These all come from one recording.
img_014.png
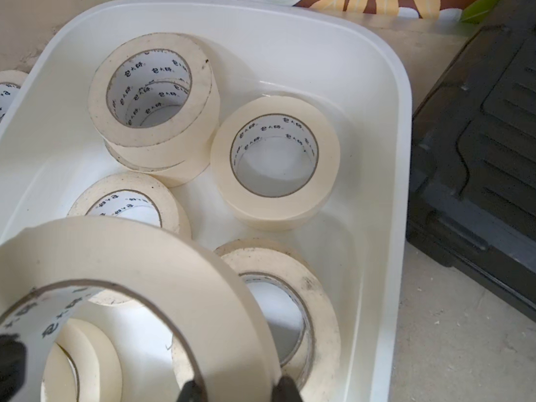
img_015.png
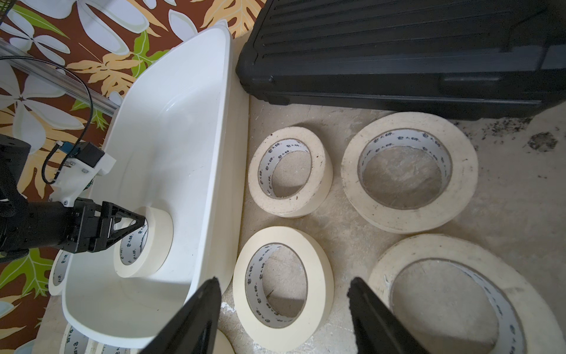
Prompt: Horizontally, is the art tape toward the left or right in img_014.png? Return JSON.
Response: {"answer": "left"}

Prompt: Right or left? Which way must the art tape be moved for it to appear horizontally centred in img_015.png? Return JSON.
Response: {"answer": "left"}

